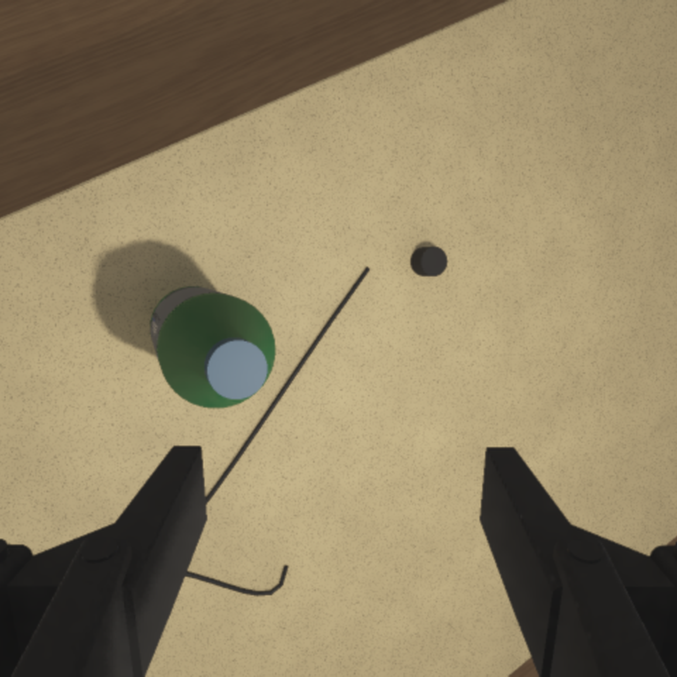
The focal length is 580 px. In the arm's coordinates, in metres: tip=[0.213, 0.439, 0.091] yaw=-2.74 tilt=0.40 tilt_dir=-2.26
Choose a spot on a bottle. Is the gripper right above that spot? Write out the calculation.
Bottle: pixel (199, 334)
Where the gripper would land: (216, 355)
Gap right in the image ≈ -0.004 m
Gap up in the image ≈ 0.006 m
Image right, in the arm's axes = (cos(yaw), sin(yaw)) = (cos(-2.74), sin(-2.74)) = (-0.920, -0.391)
Image up, in the arm's axes = (-sin(yaw), cos(yaw)) = (0.391, -0.920)
Move = gap right * image right + gap up * image up = -0.004 * (-0.920, -0.391) + 0.006 * (0.391, -0.920) = (0.006, -0.004) m
Target = tip + move = (0.213, 0.439) + (0.006, -0.004) = (0.219, 0.435) m
Length of the move = sqrt(0.006^2 + (-0.004)^2) = 0.007 m
Lined up (within 0.02 m)? 0.007 < 0.02, so yes
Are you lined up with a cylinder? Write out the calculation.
Cylinder: pixel (429, 261)
Where the gripper would land: (216, 355)
Gap right in the image ≈ 0.222 m
Gap up in the image ≈ 0.049 m
Image right, in the arm's axes = (cos(yaw), sin(yaw)) = (cos(-2.74), sin(-2.74)) = (-0.920, -0.391)
Image up, in the arm's axes = (-sin(yaw), cos(yaw)) = (0.391, -0.920)
Move = gap right * image right + gap up * image up = 0.222 * (-0.920, -0.391) + 0.049 * (0.391, -0.920) = (-0.185, -0.132) m
Target = tip + move = (0.213, 0.439) + (-0.185, -0.132) = (0.028, 0.307) m
Length of the move = sqrt((-0.185)^2 + (-0.132)^2) = 0.227 m
Lined up (within 0.02 m)? 0.227 >= 0.02, so no
